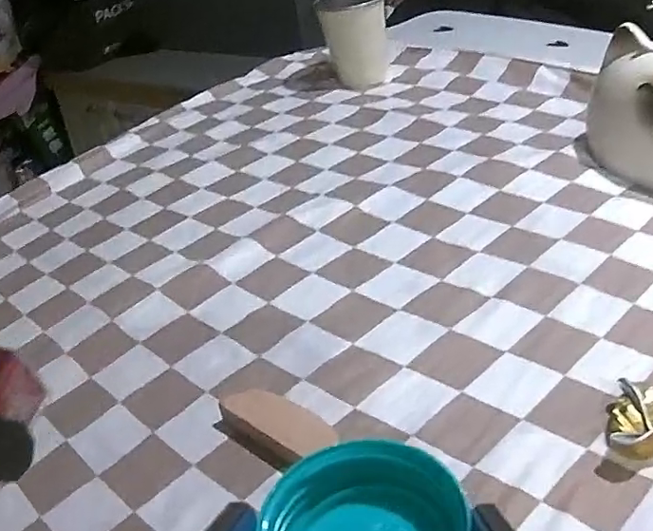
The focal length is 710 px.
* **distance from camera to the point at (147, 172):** 26.5 inches.
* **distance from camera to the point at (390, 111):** 27.5 inches.
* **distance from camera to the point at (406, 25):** 39.7 inches.
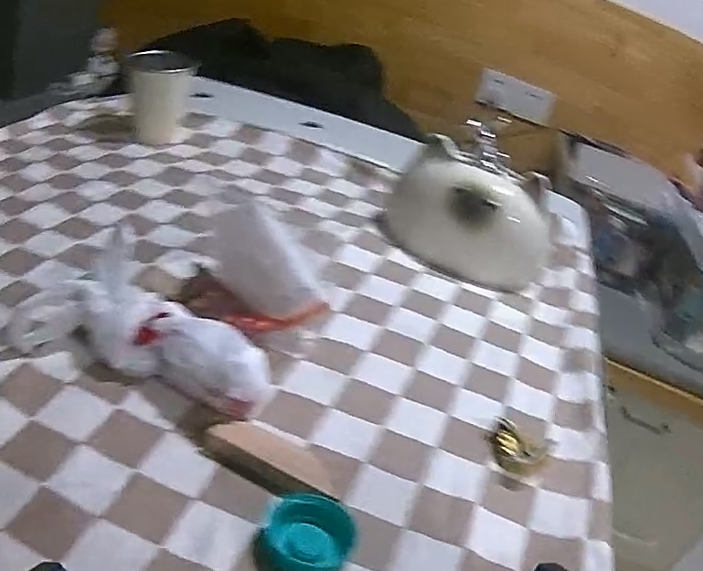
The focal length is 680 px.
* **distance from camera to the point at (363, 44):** 62.5 inches.
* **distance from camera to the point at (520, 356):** 22.7 inches.
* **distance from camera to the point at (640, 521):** 49.8 inches.
